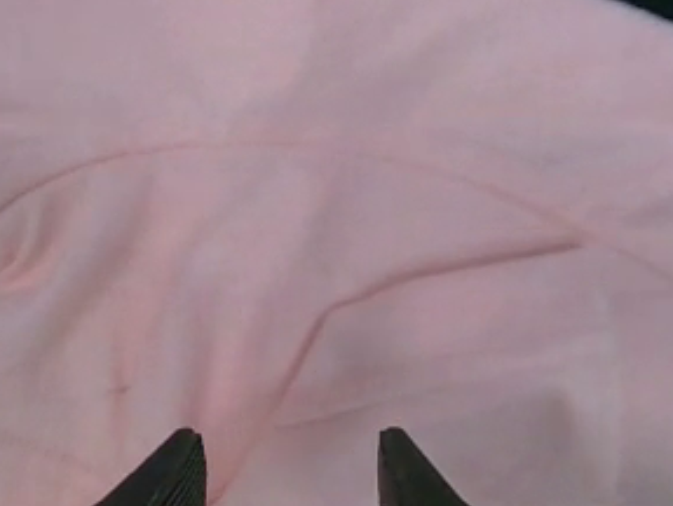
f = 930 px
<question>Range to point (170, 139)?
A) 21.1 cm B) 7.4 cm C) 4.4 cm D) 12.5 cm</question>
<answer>A</answer>
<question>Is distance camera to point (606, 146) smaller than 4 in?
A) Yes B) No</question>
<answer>B</answer>
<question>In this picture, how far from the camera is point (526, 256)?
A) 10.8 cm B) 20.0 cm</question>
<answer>B</answer>
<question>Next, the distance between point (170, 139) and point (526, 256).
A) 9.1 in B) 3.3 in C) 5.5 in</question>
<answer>B</answer>
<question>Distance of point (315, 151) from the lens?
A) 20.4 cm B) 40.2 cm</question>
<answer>A</answer>
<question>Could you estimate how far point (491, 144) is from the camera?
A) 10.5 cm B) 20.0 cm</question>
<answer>B</answer>
